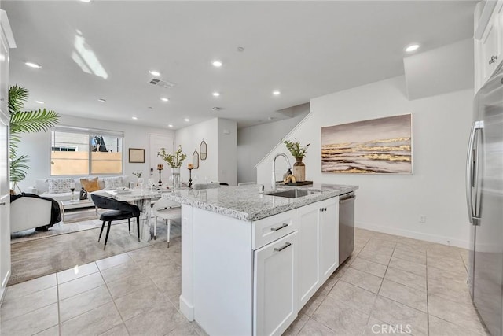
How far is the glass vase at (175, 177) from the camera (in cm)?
354.3
